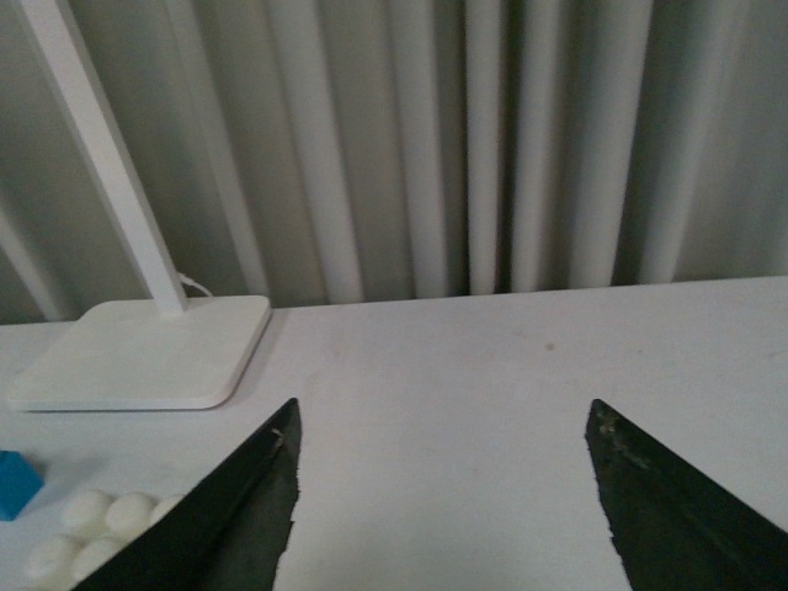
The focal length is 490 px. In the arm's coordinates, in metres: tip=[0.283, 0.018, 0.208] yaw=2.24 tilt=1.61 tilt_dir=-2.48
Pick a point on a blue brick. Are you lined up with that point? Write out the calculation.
Blue brick: pixel (20, 483)
Where the gripper would land, going straight down: below the image
Offset right in the image ≈ -0.293 m
Offset up in the image ≈ 0.169 m
Image right, in the arm's axes = (cos(yaw), sin(yaw)) = (cos(2.24), sin(2.24)) = (-0.620, 0.784)
Image up, in the arm's axes = (-sin(yaw), cos(yaw)) = (-0.784, -0.620)
Move = offset right * image right + offset up * image up = -0.293 * (-0.620, 0.784) + 0.169 * (-0.784, -0.620) = (0.049, -0.334) m
Goal = tip + move = (0.283, 0.018) + (0.049, -0.334) = (0.332, -0.316) m
Distance to move = sqrt(0.049^2 + (-0.334)^2) = 0.338 m
Lined up (within 0.02 m)? 0.338 >= 0.02, so no
